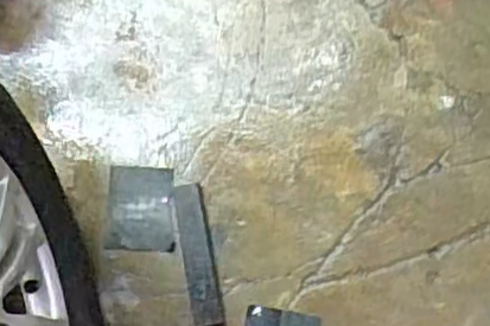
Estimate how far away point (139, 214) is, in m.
1.305
